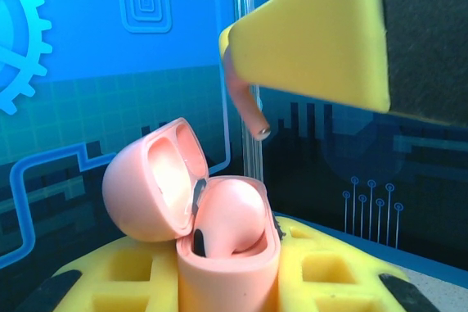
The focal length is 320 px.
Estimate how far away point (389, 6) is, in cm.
6.4
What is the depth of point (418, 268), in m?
0.611
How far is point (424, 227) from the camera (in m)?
0.632
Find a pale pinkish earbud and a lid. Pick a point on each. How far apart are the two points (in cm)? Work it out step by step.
Pale pinkish earbud: pixel (230, 219), depth ≈ 7.7 cm
Lid: pixel (161, 210), depth ≈ 7.2 cm
Offset in the image plane ≈ 1.6 cm
Depth offset = 7.7 - 7.2 = 0.5 cm
Distance = sqrt(offset in the image plane^2 + depth offset^2) = sqrt(1.6^2 + 0.5^2) = 1.7 cm
